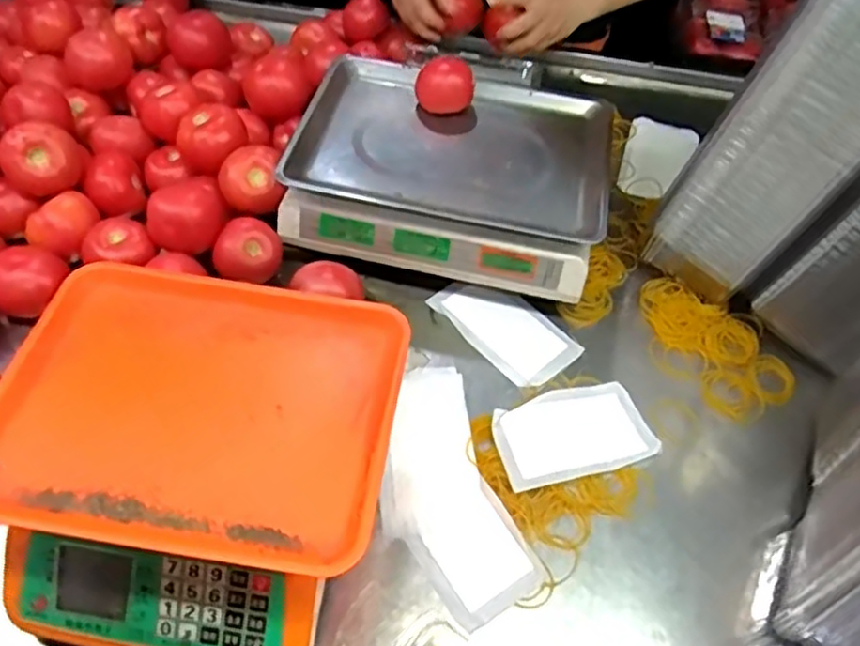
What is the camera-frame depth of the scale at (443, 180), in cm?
77.1
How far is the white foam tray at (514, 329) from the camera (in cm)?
73.7
